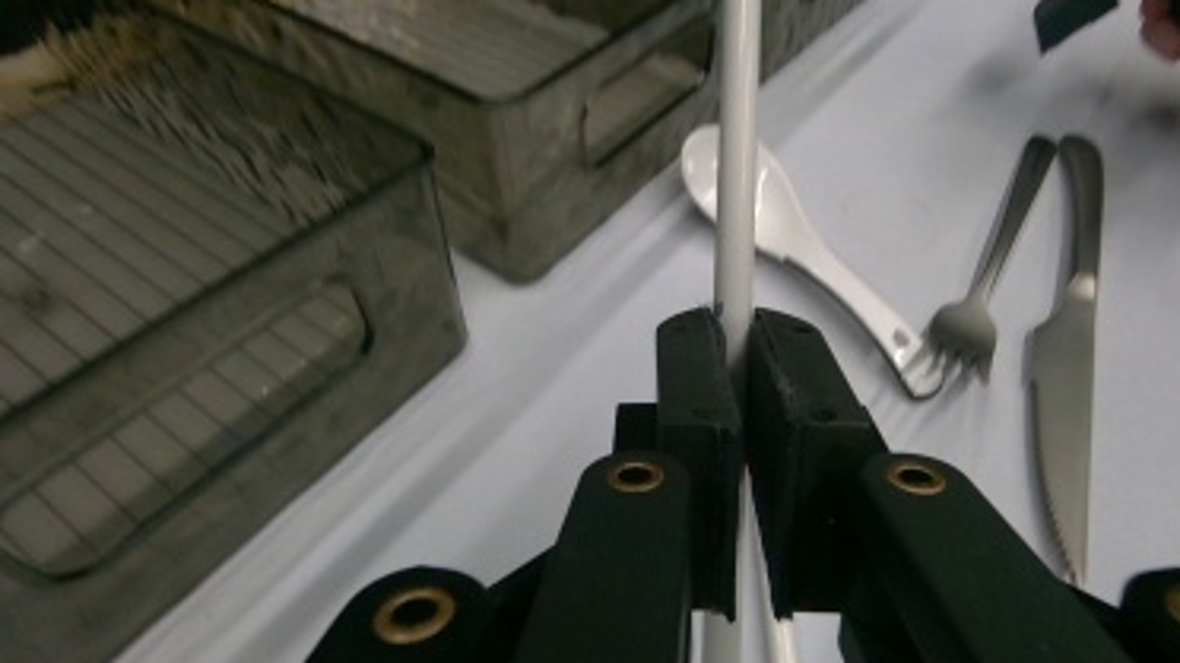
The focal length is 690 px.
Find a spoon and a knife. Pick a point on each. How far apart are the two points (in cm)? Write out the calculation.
Spoon: pixel (791, 242), depth ≈ 26.5 cm
Knife: pixel (1061, 337), depth ≈ 24.8 cm
Gap in the image plane ≈ 10.2 cm
Depth gap = 26.5 − 24.8 = 1.7 cm
Total distance = √(gap in the image plane² + depth gap²) = √(10.2² + 1.7²) = 10.3 cm
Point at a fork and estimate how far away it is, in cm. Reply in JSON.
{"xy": [959, 334], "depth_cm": 24.7}
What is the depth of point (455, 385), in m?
0.225
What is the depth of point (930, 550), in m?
0.060
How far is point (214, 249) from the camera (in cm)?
25.2
